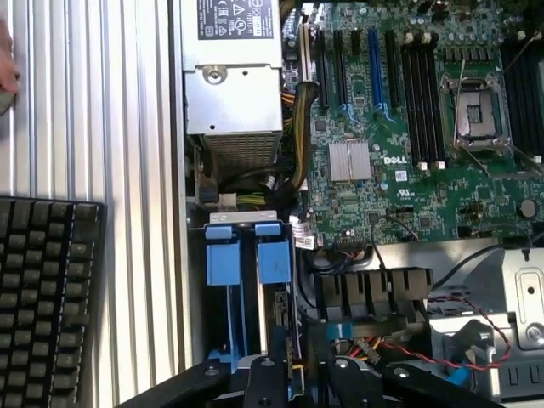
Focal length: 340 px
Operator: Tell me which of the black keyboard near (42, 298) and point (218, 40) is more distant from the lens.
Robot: black keyboard near (42, 298)
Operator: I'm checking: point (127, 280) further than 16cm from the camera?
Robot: Yep
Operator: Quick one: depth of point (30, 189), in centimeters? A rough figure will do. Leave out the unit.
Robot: 36
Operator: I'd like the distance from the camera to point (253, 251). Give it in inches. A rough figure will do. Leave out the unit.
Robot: 9
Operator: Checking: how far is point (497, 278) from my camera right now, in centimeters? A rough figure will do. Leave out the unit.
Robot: 29
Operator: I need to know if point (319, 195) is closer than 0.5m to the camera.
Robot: Yep
